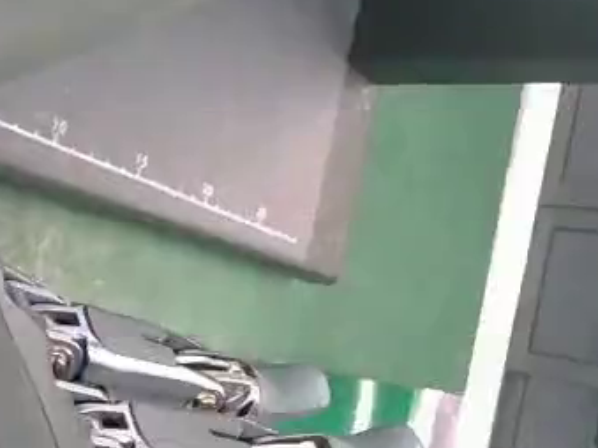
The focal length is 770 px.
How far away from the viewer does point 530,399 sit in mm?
2613

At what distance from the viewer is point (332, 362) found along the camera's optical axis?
0.63m

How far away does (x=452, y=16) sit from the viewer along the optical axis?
1.675 feet

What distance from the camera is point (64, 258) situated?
0.42 m

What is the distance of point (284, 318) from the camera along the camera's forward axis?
1.883ft

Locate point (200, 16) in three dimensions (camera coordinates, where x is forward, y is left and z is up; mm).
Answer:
(439, 53, 114)

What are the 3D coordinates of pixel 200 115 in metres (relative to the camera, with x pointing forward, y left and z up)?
(0.445, 0.054, 0.060)

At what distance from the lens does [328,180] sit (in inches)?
21.38

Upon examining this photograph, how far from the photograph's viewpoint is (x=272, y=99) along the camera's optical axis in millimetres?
492

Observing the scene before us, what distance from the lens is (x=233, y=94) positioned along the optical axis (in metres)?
0.46

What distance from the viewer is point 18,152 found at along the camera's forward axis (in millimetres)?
361

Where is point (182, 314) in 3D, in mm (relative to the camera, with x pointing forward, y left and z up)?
(494, 73, -59)
